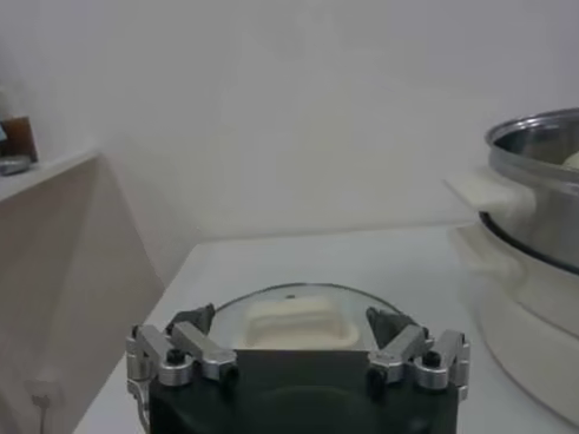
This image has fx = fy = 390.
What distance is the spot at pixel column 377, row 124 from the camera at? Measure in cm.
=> 64.7 centimetres.
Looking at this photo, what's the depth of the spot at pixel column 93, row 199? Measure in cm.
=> 74.8 centimetres.
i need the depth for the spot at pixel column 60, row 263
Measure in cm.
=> 80.9 centimetres.
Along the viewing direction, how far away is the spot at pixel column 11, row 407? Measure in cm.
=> 99.3 centimetres.
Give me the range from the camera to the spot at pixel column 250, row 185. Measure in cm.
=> 70.7 centimetres.
